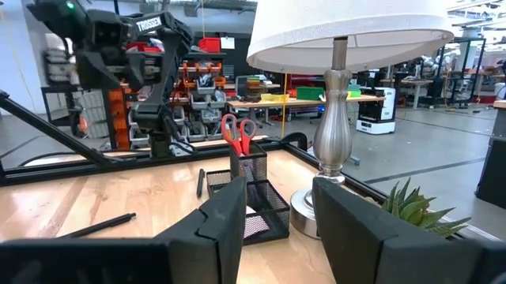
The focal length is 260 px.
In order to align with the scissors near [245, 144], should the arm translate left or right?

Left.

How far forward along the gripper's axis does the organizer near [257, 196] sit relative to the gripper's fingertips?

312 millimeters.

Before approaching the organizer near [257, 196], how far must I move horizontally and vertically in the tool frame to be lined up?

5 millimeters left, 204 millimeters down.

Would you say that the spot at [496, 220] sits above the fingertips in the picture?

No.

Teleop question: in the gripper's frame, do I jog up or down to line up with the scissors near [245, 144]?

Down.

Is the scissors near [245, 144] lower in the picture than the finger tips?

No.

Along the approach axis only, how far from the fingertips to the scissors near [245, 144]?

389 millimeters.

